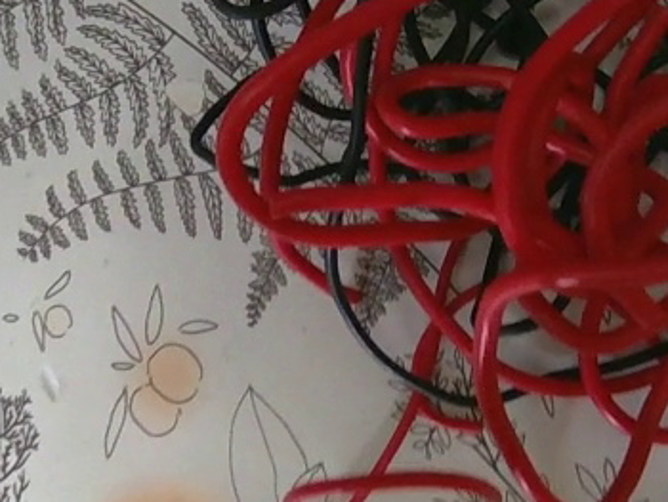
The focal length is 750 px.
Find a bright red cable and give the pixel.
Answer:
(571,163)

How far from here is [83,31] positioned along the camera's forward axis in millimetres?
133

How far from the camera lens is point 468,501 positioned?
12.1 centimetres

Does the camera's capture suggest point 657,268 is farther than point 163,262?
No

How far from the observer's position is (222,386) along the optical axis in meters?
0.128

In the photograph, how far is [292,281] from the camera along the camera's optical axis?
0.126 m

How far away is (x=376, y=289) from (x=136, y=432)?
5.0 cm

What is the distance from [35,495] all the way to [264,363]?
52 millimetres

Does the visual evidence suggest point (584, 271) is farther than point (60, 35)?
No

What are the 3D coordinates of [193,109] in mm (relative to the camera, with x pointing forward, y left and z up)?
(129, 25, 24)

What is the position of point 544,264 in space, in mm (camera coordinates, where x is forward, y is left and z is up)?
(82, -22, -2)

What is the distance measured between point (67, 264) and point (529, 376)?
0.082m

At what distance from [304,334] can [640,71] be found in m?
0.063

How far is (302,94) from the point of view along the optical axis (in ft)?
0.408

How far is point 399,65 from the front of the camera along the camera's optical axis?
0.404 ft

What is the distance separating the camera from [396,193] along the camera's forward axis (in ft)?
0.309

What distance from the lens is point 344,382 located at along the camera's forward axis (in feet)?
0.409
